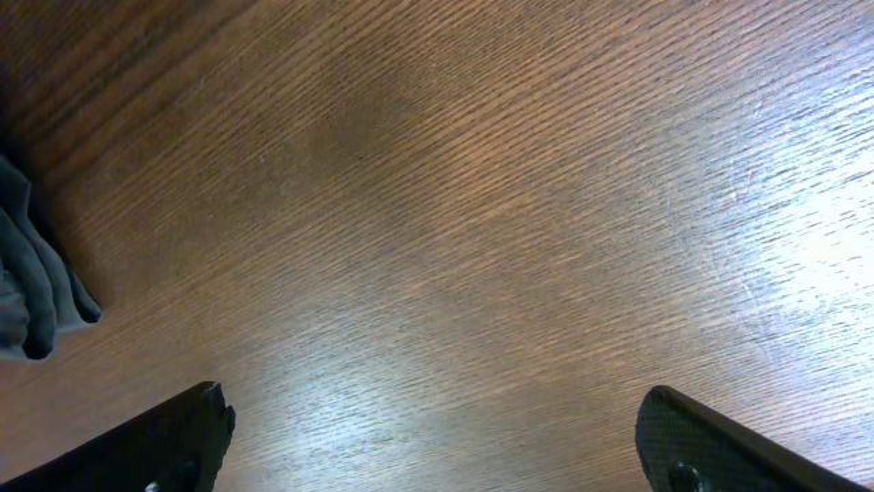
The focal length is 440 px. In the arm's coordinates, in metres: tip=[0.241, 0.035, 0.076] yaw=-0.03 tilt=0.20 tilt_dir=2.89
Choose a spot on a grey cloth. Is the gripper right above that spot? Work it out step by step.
Grey cloth: pixel (49, 308)
Where the gripper would land: (478, 248)
Error right in the picture ≈ -0.218 m
Error up in the picture ≈ -0.048 m
Picture right, in the arm's axes = (cos(yaw), sin(yaw)) = (cos(-0.03), sin(-0.03)) = (1.000, -0.030)
Picture up, in the arm's axes = (-sin(yaw), cos(yaw)) = (0.030, 1.000)
Move = error right · picture right + error up · picture up = -0.218 · (1.000, -0.030) + (-0.048) · (0.030, 1.000) = (-0.219, -0.041) m
Goal = tip + move = (0.241, 0.035) + (-0.219, -0.041) = (0.022, -0.006) m
Distance to move = √((-0.219)² + (-0.041)²) = 0.223 m
Lined up (within 0.02 m)? 0.223 ≥ 0.02, so no
